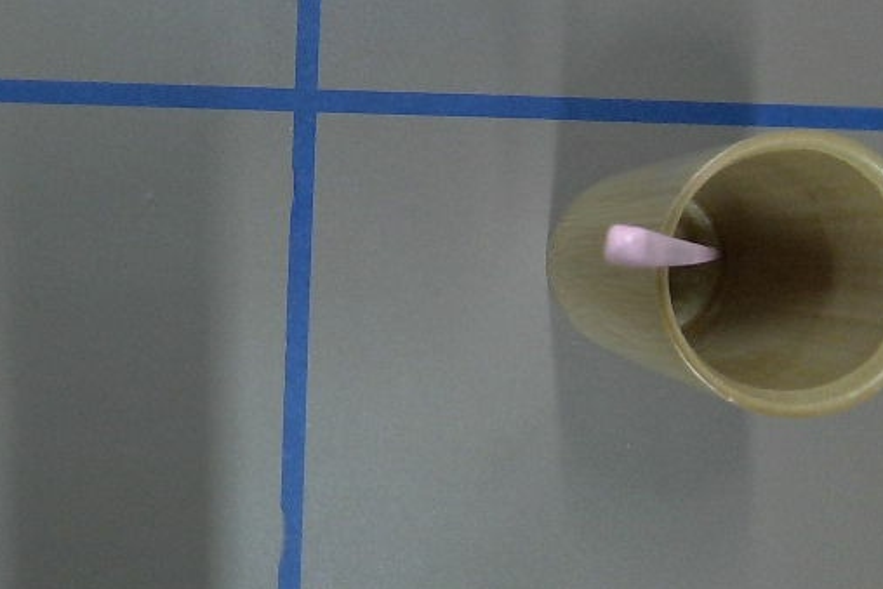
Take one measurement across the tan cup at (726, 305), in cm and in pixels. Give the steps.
Actual size ~ 7.1 cm
Edges: (726, 148), (726, 398)
Size in pixels = 398 - 148 = 250 px
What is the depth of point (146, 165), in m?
0.351
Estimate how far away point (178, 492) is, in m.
0.354
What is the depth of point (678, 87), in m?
0.354
